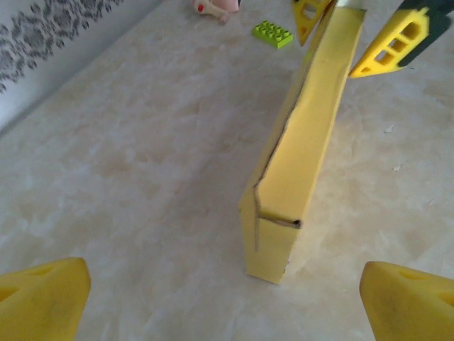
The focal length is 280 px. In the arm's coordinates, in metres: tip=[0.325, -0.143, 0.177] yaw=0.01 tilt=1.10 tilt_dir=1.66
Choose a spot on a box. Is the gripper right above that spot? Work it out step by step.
Box: pixel (274, 202)
Going straight down, the gripper lands at: (256, 334)
Error right in the picture ≈ 0.020 m
Error up in the picture ≈ 0.040 m
Picture right, in the arm's axes = (cos(yaw), sin(yaw)) = (cos(0.01), sin(0.01)) = (1.000, 0.010)
Picture up, in the arm's axes = (-sin(yaw), cos(yaw)) = (-0.010, 1.000)
Move = error right × picture right + error up × picture up = 0.020 × (1.000, 0.010) + 0.040 × (-0.010, 1.000) = (0.020, 0.040) m
New position = tip + move = (0.325, -0.143) + (0.020, 0.040) = (0.345, -0.103) m
Distance to move = √(0.020² + 0.040²) = 0.045 m
Lined up (within 0.02 m)? 0.045 ≥ 0.02, so no
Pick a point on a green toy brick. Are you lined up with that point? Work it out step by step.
Green toy brick: pixel (267, 31)
Going straight down, the gripper lands at: (256, 334)
Error right in the picture ≈ 0.047 m
Error up in the picture ≈ 0.415 m
Picture right, in the arm's axes = (cos(yaw), sin(yaw)) = (cos(0.01), sin(0.01)) = (1.000, 0.010)
Picture up, in the arm's axes = (-sin(yaw), cos(yaw)) = (-0.010, 1.000)
Move = error right × picture right + error up × picture up = 0.047 × (1.000, 0.010) + 0.415 × (-0.010, 1.000) = (0.043, 0.415) m
New position = tip + move = (0.325, -0.143) + (0.043, 0.415) = (0.368, 0.272) m
Distance to move = √(0.043² + 0.415²) = 0.417 m
Lined up (within 0.02 m)? 0.417 ≥ 0.02, so no
